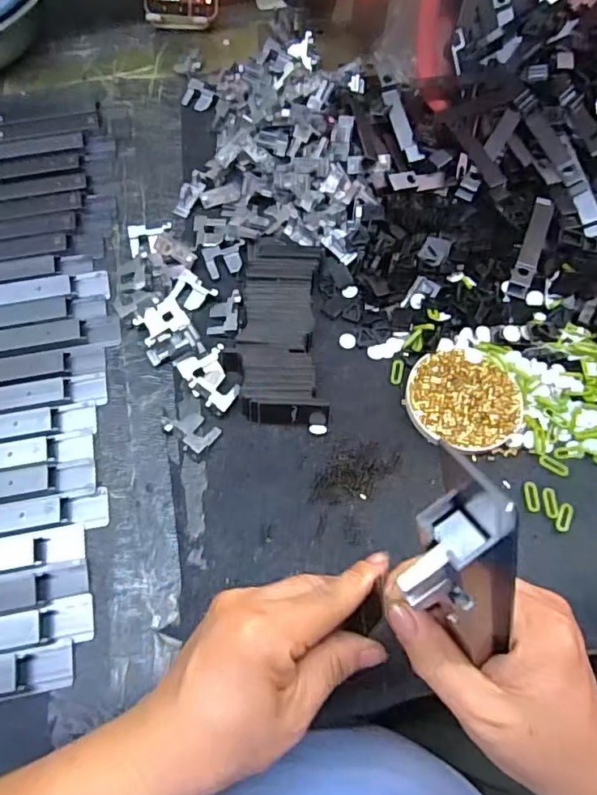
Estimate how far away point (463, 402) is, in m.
0.383
